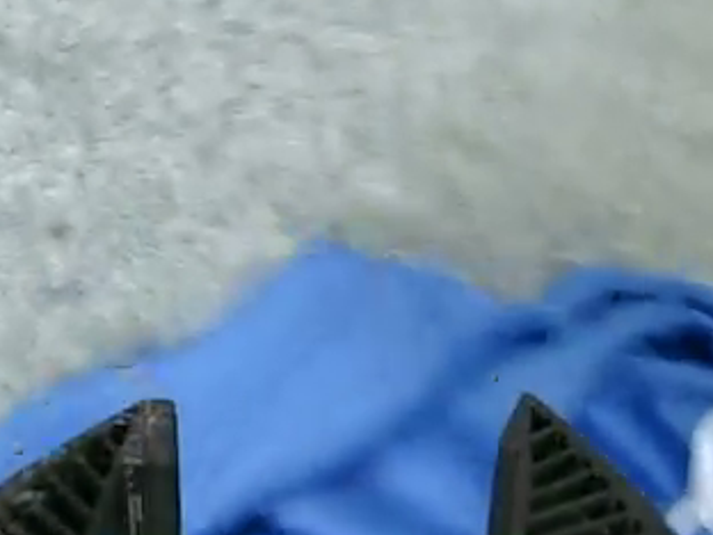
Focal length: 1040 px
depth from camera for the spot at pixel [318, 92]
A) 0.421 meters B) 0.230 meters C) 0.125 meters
B) 0.230 meters
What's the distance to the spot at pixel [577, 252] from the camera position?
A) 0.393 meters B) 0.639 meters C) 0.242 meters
C) 0.242 meters
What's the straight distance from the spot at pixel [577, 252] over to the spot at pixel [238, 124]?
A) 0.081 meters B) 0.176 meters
A) 0.081 meters
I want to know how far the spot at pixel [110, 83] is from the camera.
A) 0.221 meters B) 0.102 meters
A) 0.221 meters
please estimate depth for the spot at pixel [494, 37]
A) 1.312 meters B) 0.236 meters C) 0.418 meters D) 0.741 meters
B) 0.236 meters
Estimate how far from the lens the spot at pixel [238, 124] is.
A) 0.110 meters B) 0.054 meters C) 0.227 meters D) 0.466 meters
C) 0.227 meters
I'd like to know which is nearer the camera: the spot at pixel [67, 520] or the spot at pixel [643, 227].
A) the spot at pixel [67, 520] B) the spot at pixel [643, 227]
A) the spot at pixel [67, 520]
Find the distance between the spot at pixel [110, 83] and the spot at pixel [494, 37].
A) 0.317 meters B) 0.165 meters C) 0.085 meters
C) 0.085 meters
